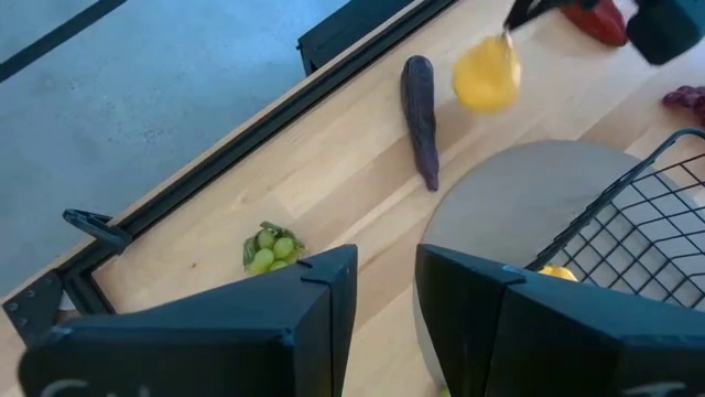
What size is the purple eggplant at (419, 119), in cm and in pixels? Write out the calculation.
Real size: about 14.7 cm
Endpoints: (415, 55), (423, 176)
Apparent size = sqrt((423 - 415)^2 + (176 - 55)^2) = 121 px
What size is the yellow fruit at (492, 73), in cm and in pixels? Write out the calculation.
Real size: about 7.1 cm
Endpoints: (455, 92), (519, 60)
Apparent size = sqrt((519 - 455)^2 + (92 - 60)^2) = 72 px
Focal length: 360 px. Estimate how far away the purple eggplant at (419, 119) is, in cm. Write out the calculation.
Depth = focal length * real size / apparent size = 360 * 14.7 / 121 = 43.7 cm
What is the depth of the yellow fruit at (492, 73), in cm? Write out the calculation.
Depth = focal length * real size / apparent size = 360 * 7.1 / 72 = 35.5 cm
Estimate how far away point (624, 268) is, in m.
0.415
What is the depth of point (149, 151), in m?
1.300
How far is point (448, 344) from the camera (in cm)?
8.4
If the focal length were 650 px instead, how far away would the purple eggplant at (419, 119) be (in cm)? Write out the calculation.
Depth = focal length * real size / apparent size = 650 * 14.7 / 121 = 79.0 cm
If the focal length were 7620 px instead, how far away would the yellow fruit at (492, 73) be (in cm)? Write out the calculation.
Depth = focal length * real size / apparent size = 7620 * 7.1 / 72 = 751.4 cm
